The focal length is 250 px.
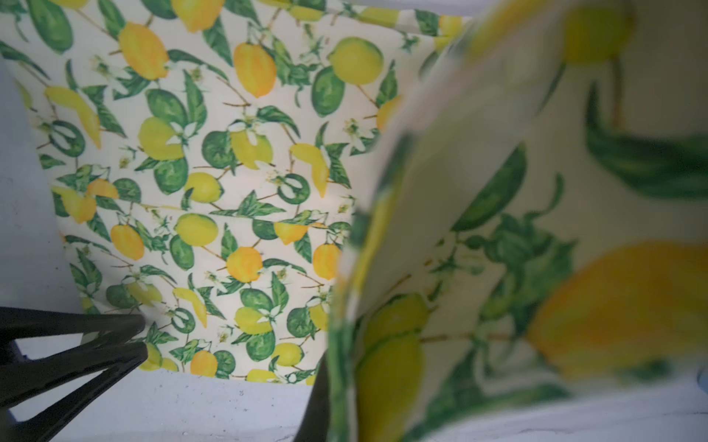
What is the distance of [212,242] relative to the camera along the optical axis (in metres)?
0.17

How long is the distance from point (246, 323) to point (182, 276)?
0.06 metres

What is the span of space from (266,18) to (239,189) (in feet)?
0.29

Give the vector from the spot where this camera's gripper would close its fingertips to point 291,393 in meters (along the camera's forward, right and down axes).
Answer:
(0.111, -0.043, 0.085)

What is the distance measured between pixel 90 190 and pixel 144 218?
0.04 m

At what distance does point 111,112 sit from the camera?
144 millimetres

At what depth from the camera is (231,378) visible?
20.0cm

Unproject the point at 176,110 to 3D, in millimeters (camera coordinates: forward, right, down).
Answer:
(144, -98, -59)

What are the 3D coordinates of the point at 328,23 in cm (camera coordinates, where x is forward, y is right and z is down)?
(13.1, -0.9, -9.7)

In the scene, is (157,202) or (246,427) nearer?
(157,202)

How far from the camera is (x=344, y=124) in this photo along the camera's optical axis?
0.15m

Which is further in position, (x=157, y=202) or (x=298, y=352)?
(x=298, y=352)

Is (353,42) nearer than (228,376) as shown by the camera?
Yes

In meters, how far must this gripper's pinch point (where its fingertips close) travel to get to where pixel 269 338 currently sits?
0.12

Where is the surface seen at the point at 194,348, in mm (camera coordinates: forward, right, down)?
(192, -116, 94)

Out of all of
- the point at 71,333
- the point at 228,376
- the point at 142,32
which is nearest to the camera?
the point at 142,32

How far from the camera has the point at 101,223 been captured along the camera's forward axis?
163mm

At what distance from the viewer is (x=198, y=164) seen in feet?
0.50

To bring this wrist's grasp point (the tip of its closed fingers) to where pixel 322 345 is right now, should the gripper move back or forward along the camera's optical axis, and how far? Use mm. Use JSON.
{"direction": "forward", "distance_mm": 98}

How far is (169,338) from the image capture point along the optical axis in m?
0.19

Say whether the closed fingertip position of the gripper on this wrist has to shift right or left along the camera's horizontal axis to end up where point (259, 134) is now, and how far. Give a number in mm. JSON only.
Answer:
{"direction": "left", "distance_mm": 50}

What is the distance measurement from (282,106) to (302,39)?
0.111ft

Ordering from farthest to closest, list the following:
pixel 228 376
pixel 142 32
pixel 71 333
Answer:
1. pixel 228 376
2. pixel 71 333
3. pixel 142 32

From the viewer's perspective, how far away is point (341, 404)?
68 millimetres

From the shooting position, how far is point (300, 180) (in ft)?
0.51

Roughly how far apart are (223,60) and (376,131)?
0.303 feet

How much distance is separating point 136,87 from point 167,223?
0.08 meters
